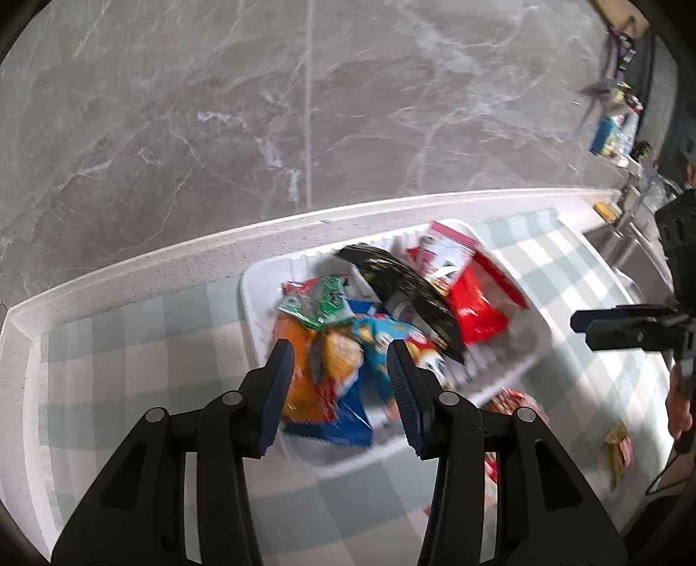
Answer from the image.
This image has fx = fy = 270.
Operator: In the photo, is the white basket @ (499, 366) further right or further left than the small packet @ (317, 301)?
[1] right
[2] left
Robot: 1
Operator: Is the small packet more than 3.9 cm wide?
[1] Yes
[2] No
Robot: 1
